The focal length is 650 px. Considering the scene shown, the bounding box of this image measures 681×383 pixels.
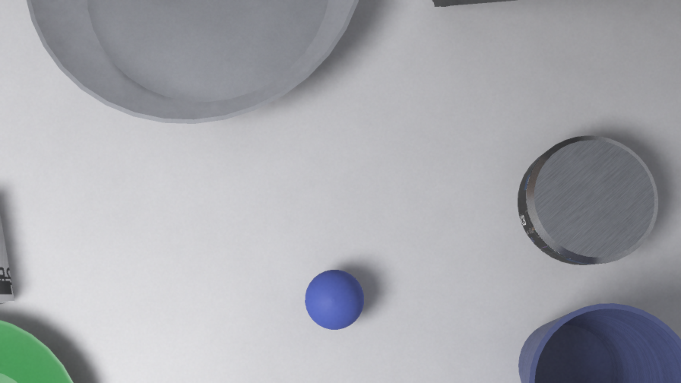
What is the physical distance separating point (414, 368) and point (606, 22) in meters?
0.285

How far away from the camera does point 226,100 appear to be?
47.1 centimetres

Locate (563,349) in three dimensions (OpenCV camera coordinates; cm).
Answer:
(15.1, 10.7, 43.9)

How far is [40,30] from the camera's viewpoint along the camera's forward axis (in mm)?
446

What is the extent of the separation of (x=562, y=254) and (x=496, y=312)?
6.2 cm

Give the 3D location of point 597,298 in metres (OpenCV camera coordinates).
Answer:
(0.176, 0.073, 0.446)

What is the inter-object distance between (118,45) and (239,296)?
8.21 inches

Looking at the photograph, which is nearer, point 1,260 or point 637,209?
point 637,209

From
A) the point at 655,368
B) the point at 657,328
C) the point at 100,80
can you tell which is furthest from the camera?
the point at 100,80

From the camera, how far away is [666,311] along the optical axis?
1.453 feet

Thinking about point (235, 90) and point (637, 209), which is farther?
point (235, 90)

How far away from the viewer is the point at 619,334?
40.8 cm

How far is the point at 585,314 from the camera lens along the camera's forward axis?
1.265ft

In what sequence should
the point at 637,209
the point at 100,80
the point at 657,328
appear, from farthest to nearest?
the point at 100,80, the point at 637,209, the point at 657,328

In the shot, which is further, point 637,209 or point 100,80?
point 100,80

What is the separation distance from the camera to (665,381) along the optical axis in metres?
0.377

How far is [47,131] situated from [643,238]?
0.425 meters

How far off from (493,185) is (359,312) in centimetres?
13.2

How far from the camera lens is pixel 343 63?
18.86 inches

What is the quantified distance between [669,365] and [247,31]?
35.5cm

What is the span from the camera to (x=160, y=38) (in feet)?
1.589

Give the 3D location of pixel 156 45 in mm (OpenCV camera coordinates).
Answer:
(-137, -109, 484)

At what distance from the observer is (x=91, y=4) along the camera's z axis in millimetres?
491
